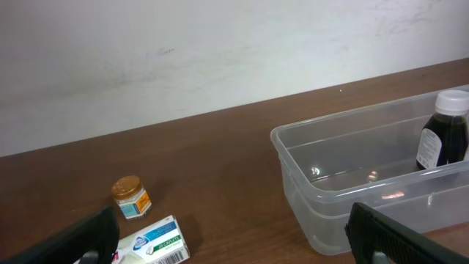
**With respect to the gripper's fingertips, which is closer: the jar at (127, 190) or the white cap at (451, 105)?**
jar

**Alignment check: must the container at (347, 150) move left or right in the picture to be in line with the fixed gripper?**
left

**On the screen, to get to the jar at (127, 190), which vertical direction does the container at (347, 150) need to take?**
down

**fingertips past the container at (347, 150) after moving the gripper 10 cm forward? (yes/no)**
No

